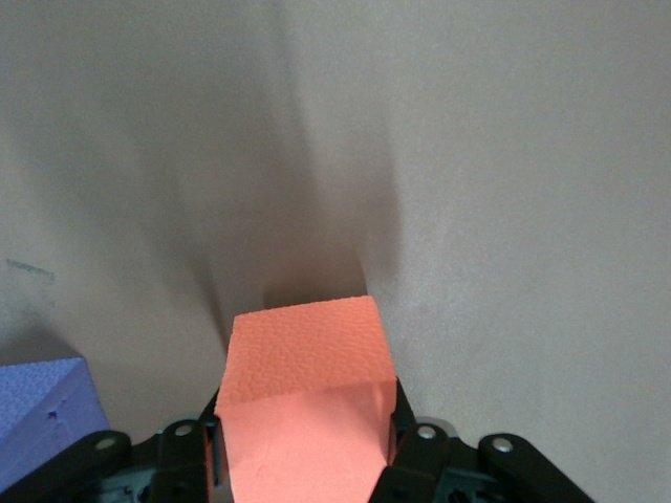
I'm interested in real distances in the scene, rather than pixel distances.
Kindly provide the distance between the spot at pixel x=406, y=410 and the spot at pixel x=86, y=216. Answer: 15 cm
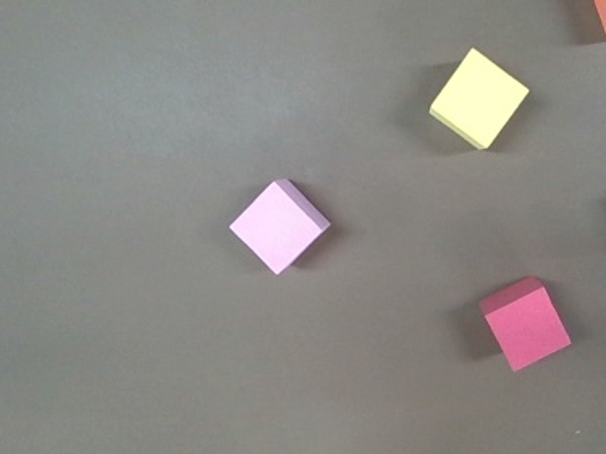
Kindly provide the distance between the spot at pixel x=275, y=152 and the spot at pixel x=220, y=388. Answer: 25 cm
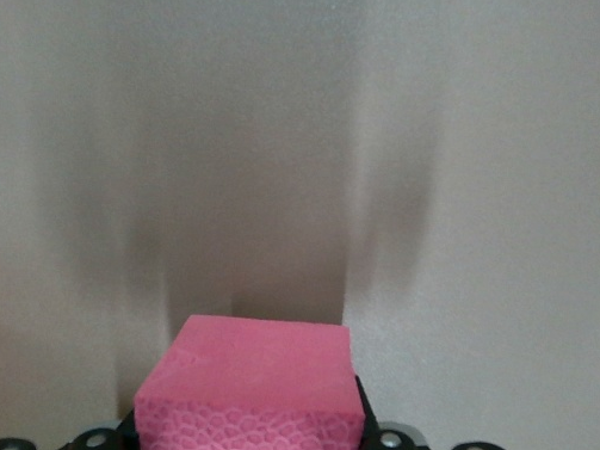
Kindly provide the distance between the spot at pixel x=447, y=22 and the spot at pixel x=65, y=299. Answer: 17 cm
